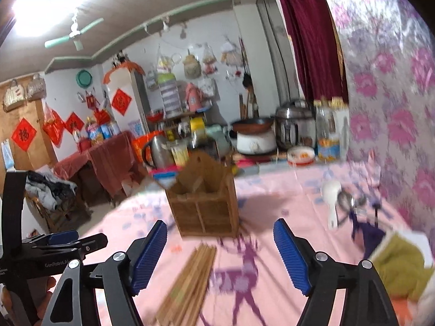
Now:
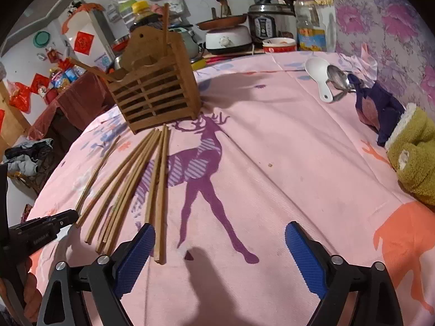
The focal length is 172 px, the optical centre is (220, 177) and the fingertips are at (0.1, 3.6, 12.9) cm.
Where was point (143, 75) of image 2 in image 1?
[200, 200]
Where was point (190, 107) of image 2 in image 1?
[233, 230]
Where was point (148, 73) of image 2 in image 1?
[205, 200]
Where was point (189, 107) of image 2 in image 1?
[233, 231]
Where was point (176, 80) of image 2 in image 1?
[227, 211]
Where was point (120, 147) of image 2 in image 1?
[173, 248]
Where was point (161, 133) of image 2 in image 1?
[211, 251]
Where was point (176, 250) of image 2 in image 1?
out of view
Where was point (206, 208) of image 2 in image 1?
[249, 310]
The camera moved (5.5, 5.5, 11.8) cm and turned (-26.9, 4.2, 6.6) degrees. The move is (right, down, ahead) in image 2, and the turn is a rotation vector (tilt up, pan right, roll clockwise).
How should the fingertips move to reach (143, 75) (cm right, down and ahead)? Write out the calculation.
Match in image 1: (200, 200)
Lens distortion: too large to triangulate
Depth by eye ≈ 22.0 cm
Right of the camera ≈ -12.4 cm
Down from the camera ≈ -16.2 cm
From the fingertips = (right, down, depth) − fingertips = (-12.4, -16.2, 22.0) − (0.1, 3.6, 12.9) = (-12.5, -19.8, 9.1) cm
Between the fingers? no
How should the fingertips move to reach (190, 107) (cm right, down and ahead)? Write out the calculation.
Match in image 1: (233, 230)
Lens distortion: too large to triangulate
Depth by eye ≈ 26.2 cm
Right of the camera ≈ -5.0 cm
Down from the camera ≈ -11.4 cm
From the fingertips = (right, down, depth) − fingertips = (-5.0, -11.4, 26.2) − (0.1, 3.6, 12.9) = (-5.1, -15.0, 13.3) cm
Between the fingers? no
